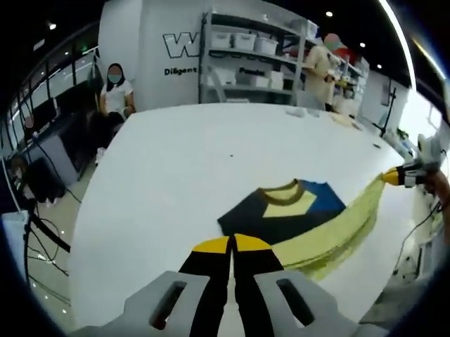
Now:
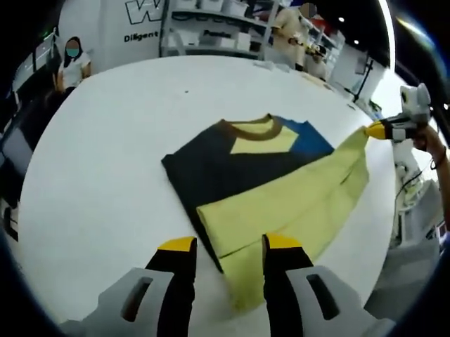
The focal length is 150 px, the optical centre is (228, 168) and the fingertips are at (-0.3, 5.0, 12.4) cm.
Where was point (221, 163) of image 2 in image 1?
[256, 224]
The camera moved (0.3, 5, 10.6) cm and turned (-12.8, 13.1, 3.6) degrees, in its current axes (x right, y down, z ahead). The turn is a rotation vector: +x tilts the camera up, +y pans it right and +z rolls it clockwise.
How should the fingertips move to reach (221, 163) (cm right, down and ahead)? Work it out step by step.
In image 1: (256, 224)
Lens distortion: too large to triangulate
Depth by eye ≈ 19.2 cm
Right of the camera = (x - centre x) * depth / focal length = (221 - 228) * 19.2 / 150 = -0.9 cm
Down from the camera = (y - centre y) * depth / focal length = (163 - 168) * 19.2 / 150 = -0.6 cm
Offset = (right, down, depth) - fingertips = (-0.9, -0.6, 19.2) - (-0.3, 5.0, 12.4) = (-0.6, -5.6, 6.8) cm
If I closed now, would that point be between the fingertips? no
